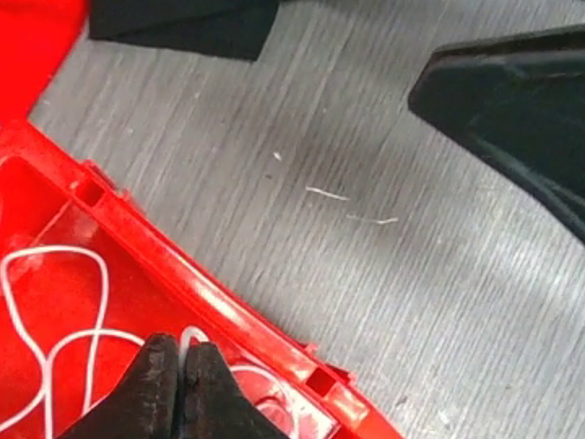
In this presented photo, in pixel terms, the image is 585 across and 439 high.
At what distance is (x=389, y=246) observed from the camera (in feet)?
0.953

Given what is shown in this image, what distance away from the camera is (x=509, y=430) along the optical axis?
28.6 centimetres

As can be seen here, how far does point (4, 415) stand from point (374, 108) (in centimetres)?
19.5

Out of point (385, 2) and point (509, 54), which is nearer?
point (509, 54)

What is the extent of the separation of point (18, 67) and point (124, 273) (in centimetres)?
9.4

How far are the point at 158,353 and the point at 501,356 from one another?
7.65 inches

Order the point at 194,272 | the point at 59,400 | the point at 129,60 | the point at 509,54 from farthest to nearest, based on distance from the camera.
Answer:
the point at 129,60
the point at 59,400
the point at 194,272
the point at 509,54

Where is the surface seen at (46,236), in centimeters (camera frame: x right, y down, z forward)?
(-9.9, 0.7, 27.2)

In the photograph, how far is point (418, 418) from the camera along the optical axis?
284 mm

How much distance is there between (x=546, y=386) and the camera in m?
0.290

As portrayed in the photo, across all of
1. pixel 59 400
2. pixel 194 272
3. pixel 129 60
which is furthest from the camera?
pixel 129 60

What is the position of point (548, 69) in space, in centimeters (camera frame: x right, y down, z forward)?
(3.8, -2.2, 11.4)

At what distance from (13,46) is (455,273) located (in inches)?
7.84

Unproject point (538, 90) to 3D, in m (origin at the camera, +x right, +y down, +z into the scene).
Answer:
(0.037, -0.020, 0.117)

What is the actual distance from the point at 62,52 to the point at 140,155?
0.175 feet

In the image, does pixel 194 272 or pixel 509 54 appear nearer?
pixel 509 54

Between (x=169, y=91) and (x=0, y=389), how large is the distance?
140mm

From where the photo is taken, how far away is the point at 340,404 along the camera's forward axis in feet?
0.677

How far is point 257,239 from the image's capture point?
286mm

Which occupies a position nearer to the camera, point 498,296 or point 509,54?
point 509,54

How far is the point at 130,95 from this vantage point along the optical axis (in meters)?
0.288

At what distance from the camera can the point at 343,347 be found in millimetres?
284

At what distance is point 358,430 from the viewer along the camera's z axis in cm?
20.9
